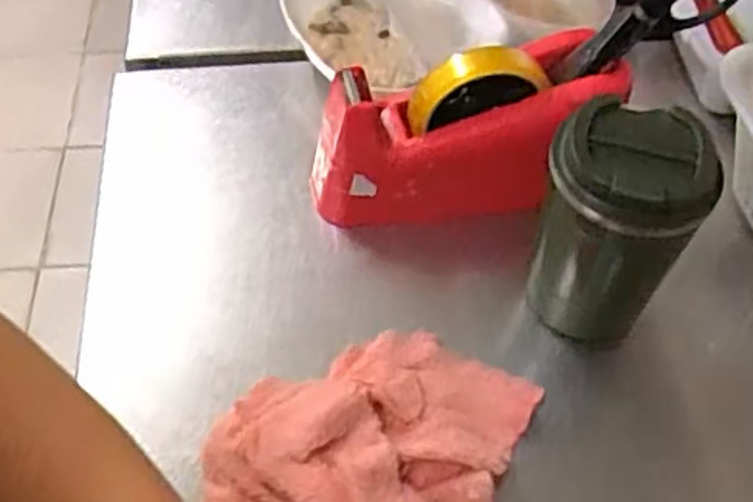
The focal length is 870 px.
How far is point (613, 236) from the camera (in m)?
0.457
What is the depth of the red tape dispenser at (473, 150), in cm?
56.7
